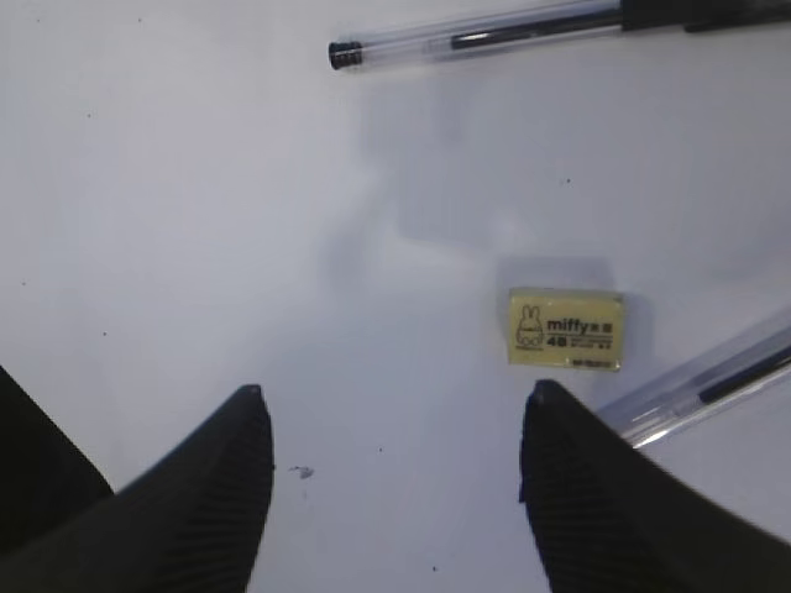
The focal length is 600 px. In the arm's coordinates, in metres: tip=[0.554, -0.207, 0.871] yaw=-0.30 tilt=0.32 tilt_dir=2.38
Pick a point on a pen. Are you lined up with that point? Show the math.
Pen: at (517, 30)
Going straight down, the gripper lands at: (457, 284)
Gap right in the picture ≈ 0.014 m
Gap up in the picture ≈ 0.077 m
Picture right, in the arm's axes = (cos(yaw), sin(yaw)) = (cos(-0.30), sin(-0.30)) = (0.955, -0.296)
Picture up, in the arm's axes = (-sin(yaw), cos(yaw)) = (0.296, 0.955)
Move = gap right × picture right + gap up × picture up = 0.014 × (0.955, -0.296) + 0.077 × (0.296, 0.955) = (0.036, 0.069) m
Target = tip + move = (0.554, -0.207) + (0.036, 0.069) = (0.590, -0.138) m
Distance to move = √(0.036² + 0.069²) = 0.078 m
Lined up (within 0.02 m)? 0.078 ≥ 0.02, so no
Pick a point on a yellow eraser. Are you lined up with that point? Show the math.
Yellow eraser: at (559, 328)
Going straight down, the gripper lands at: (457, 284)
Gap right in the picture ≈ 0.031 m
Gap up in the picture ≈ -0.007 m
Picture right, in the arm's axes = (cos(yaw), sin(yaw)) = (cos(-0.30), sin(-0.30)) = (0.955, -0.296)
Picture up, in the arm's axes = (-sin(yaw), cos(yaw)) = (0.296, 0.955)
Move = gap right × picture right + gap up × picture up = 0.031 × (0.955, -0.296) + (-0.007) × (0.296, 0.955) = (0.028, -0.016) m
Target = tip + move = (0.554, -0.207) + (0.028, -0.016) = (0.582, -0.223) m
Distance to move = √(0.028² + (-0.016)²) = 0.032 m
Lined up (within 0.02 m)? 0.032 ≥ 0.02, so no
